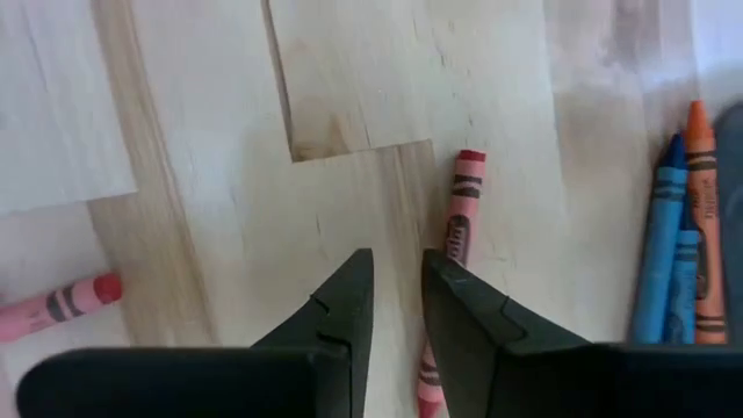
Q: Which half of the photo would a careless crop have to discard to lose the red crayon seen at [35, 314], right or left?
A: left
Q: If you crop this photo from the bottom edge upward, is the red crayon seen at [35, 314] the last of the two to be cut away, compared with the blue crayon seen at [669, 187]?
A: no
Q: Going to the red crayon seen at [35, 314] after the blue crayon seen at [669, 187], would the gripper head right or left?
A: left
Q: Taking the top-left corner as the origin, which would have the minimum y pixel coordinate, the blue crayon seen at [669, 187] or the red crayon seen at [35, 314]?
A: the blue crayon
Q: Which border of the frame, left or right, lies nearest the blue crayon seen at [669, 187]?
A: right
